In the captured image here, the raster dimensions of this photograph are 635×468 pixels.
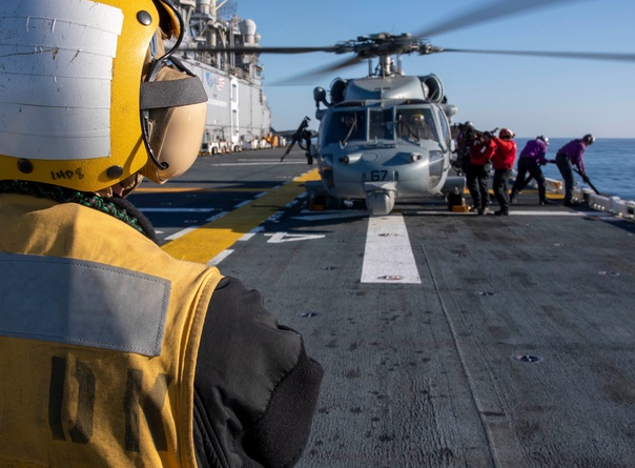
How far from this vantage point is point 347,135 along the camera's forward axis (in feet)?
41.2

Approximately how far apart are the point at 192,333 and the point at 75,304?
0.70ft

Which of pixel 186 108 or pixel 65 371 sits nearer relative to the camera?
pixel 65 371

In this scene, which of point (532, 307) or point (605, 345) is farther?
point (532, 307)

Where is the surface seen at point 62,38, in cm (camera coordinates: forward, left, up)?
(137, 51, 39)

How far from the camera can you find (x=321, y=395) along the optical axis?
13.8 feet

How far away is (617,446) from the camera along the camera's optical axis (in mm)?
3607

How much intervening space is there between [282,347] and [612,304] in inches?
228

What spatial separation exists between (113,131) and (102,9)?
9.9 inches

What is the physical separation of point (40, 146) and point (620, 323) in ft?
17.7

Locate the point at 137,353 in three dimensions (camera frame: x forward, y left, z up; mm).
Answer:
(1176, 307, -203)

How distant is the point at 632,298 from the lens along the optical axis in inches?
262

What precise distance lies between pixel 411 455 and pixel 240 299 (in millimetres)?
2446

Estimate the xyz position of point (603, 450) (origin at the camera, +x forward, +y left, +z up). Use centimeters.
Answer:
(356, -140, -106)

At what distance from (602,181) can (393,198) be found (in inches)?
1141

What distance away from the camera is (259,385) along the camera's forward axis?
4.18 ft

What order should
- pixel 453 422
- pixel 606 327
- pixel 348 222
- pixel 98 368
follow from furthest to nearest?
pixel 348 222 → pixel 606 327 → pixel 453 422 → pixel 98 368

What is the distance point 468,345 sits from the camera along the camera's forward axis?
5.16 meters

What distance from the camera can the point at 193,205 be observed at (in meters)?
14.4

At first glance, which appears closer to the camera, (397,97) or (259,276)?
(259,276)

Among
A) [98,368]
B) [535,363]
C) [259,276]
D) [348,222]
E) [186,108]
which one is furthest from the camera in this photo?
[348,222]

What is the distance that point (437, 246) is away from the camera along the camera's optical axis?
951 centimetres

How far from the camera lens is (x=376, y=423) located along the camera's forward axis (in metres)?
3.84
